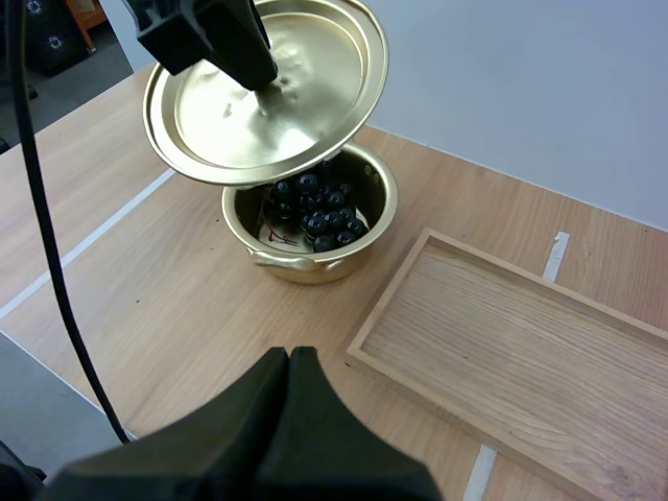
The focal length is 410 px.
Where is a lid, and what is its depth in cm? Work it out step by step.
Location: (221, 133)
Endpoints: (165, 160), (379, 25)
Span in the image = sqrt((379 - 165)^2 + (160 - 25)^2) = 253 px
Actual span ≈ 16.4 cm
Distance from the camera = focal length * actual span / span in the image = 410 * 16.4 / 253 = 26.6 cm
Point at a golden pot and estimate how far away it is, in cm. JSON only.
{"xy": [293, 263], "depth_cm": 30.8}
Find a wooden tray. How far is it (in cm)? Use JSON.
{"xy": [555, 378], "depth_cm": 33.6}
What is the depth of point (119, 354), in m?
0.364
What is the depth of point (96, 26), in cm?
228.9
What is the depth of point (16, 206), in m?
0.476
